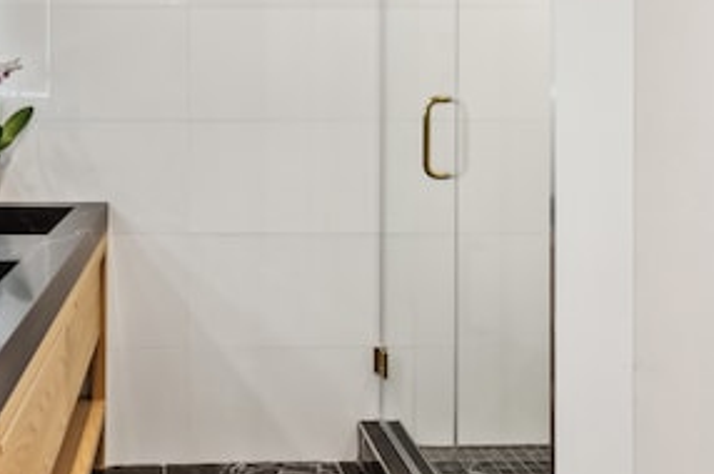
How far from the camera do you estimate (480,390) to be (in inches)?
90.2

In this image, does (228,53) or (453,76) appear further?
(228,53)

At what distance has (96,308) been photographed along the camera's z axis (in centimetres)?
260

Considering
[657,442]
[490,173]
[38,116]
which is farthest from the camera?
[38,116]

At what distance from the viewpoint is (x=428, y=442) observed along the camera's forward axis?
266cm

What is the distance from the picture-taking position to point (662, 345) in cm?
118

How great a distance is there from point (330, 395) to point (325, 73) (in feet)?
3.70

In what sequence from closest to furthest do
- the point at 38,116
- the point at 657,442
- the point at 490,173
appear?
the point at 657,442
the point at 490,173
the point at 38,116

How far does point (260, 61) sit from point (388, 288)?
90 centimetres

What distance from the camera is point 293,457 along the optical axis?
3.06m

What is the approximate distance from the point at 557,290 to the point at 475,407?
3.19 ft

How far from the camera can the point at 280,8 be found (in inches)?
113

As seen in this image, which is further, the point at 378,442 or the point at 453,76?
the point at 378,442

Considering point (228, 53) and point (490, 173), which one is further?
point (228, 53)

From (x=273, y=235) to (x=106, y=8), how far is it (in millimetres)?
981

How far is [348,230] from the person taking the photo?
3022 mm

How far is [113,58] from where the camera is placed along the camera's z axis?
2.76 metres

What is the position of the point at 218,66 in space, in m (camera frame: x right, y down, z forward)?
(-0.48, -0.59, 2.85)

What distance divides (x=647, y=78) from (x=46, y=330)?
1070mm

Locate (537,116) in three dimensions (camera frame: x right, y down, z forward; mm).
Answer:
(375, -265, 1915)

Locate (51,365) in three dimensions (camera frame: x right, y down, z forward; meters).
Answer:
(-0.61, 0.26, 1.64)

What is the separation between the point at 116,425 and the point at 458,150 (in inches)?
60.4

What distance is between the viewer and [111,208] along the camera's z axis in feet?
9.29
